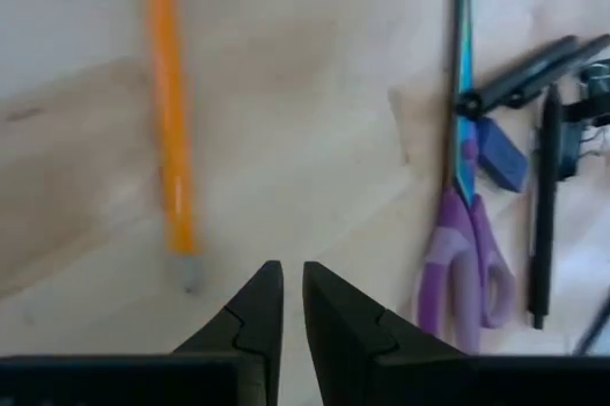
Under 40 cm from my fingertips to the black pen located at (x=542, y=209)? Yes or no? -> Yes
